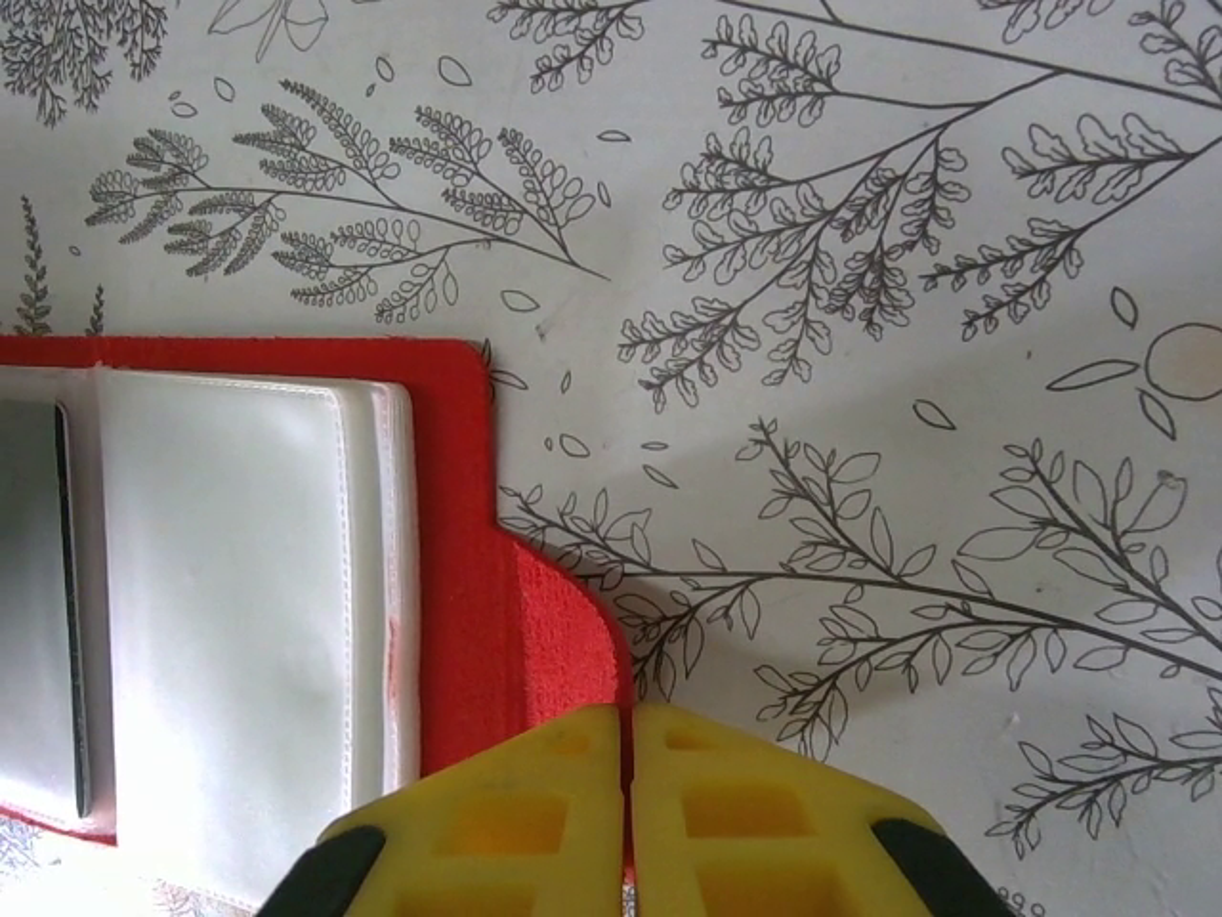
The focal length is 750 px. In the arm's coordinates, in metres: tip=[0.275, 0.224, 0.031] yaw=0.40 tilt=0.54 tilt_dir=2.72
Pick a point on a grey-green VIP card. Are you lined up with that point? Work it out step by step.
Grey-green VIP card: at (44, 763)
Going straight down, the gripper lands at: (671, 692)
Gap right in the image ≈ -0.132 m
Gap up in the image ≈ -0.029 m
Image right, in the arm's axes = (cos(yaw), sin(yaw)) = (cos(0.40), sin(0.40)) = (0.921, 0.389)
Image up, in the arm's axes = (-sin(yaw), cos(yaw)) = (-0.389, 0.921)
Move = gap right * image right + gap up * image up = -0.132 * (0.921, 0.389) + (-0.029) * (-0.389, 0.921) = (-0.110, -0.078) m
Target = tip + move = (0.275, 0.224) + (-0.110, -0.078) = (0.165, 0.146) m
Distance to move = sqrt((-0.110)^2 + (-0.078)^2) = 0.135 m
Lined up (within 0.02 m)? 0.135 >= 0.02, so no
